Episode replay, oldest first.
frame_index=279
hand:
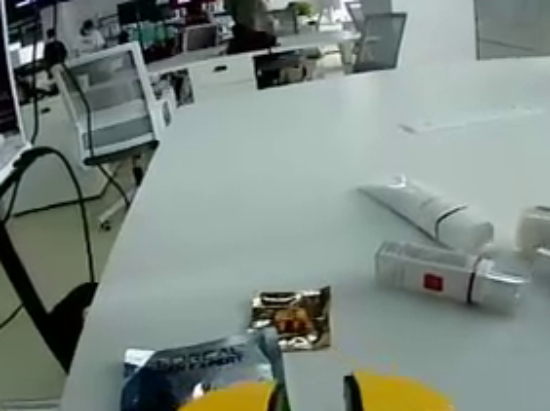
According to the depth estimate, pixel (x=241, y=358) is 27.7 cm from the camera.
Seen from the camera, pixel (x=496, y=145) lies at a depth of 54.4 cm.
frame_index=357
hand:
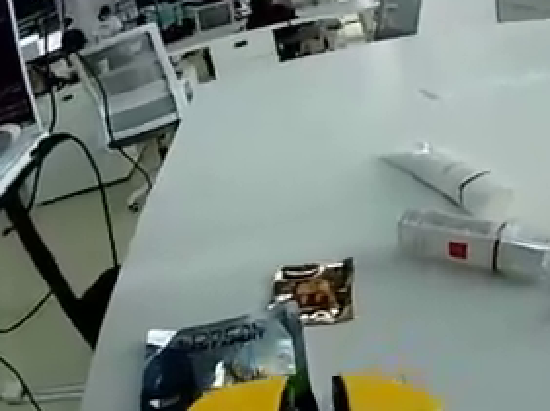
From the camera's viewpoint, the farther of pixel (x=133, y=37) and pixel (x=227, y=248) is pixel (x=133, y=37).
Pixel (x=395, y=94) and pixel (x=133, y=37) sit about 150.9 cm from each other.
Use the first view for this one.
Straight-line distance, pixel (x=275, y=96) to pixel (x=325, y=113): 26.1 cm.
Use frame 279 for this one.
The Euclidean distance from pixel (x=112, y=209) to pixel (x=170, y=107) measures 73.2 cm.
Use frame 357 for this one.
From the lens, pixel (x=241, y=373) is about 25.4 cm away.
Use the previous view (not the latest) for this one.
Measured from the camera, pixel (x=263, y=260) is 38.9 cm away.
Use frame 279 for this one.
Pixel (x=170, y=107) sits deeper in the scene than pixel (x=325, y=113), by 134.5 cm.
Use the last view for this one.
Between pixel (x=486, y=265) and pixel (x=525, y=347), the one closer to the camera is pixel (x=525, y=347).
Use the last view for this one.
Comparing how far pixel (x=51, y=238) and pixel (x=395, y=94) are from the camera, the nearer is pixel (x=395, y=94).
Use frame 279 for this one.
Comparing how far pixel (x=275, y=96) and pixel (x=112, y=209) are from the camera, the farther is pixel (x=112, y=209).
